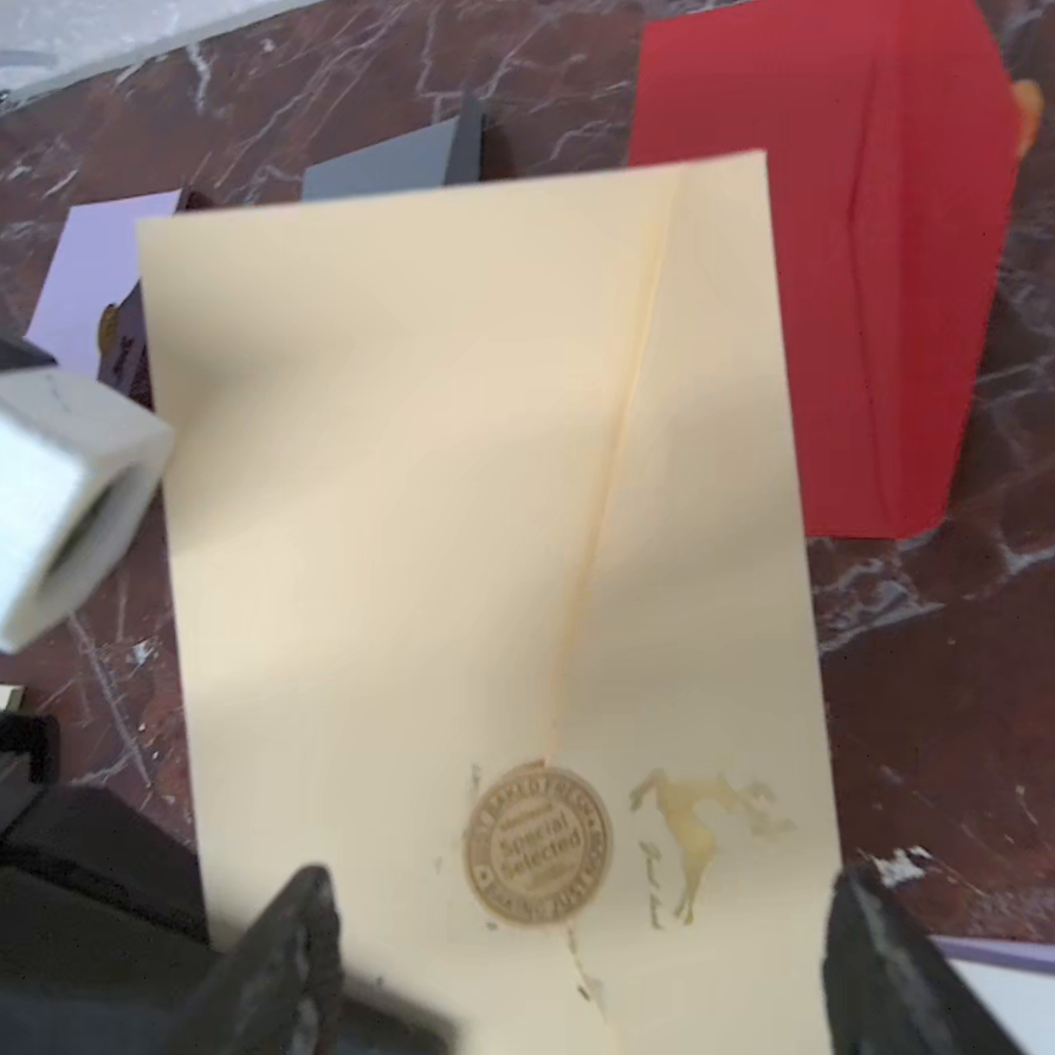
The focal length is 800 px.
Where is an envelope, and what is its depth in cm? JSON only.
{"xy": [487, 550], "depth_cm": 13.9}
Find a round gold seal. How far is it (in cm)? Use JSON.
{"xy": [535, 846], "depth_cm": 13.8}
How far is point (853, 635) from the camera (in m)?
0.255
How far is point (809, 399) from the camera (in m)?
0.282
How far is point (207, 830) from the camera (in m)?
0.131
